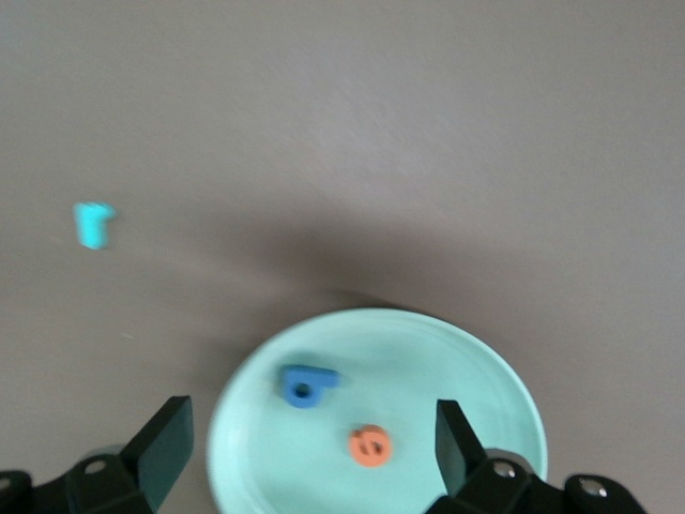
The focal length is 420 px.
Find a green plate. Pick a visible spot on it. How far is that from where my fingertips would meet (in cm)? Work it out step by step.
Where the fingertips would meet: at (317, 409), depth ≈ 16.4 cm
Green plate: at (279, 459), depth ≈ 27.0 cm
Forward = object depth − fingertip depth = 27.0 − 16.4 = 10.6 cm
Right of the fingertips ≈ -3.2 cm
Down from the fingertips ≈ 7.2 cm
Distance = √(forward² + right² + down²) = √(10.6² + (-3.2)² + 7.2²) = 13.2 cm
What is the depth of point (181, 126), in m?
0.24
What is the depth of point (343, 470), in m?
0.27
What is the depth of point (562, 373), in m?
0.26
